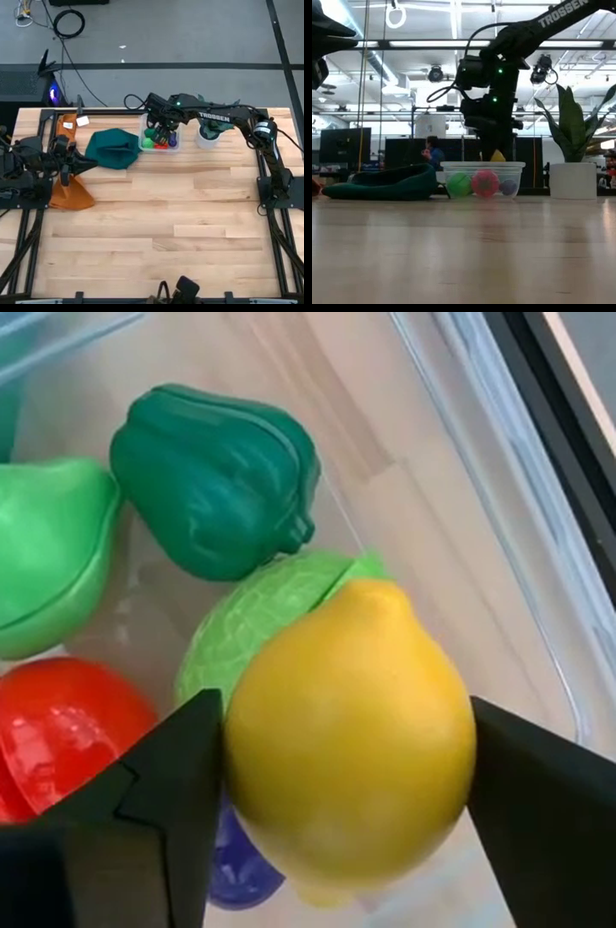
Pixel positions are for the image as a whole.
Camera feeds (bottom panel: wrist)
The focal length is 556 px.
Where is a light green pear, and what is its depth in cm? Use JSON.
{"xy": [5, 544], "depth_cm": 12.7}
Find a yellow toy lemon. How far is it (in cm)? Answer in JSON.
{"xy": [351, 736], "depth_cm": 8.5}
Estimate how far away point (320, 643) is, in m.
0.09
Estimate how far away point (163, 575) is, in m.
0.18
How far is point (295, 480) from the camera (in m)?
0.14
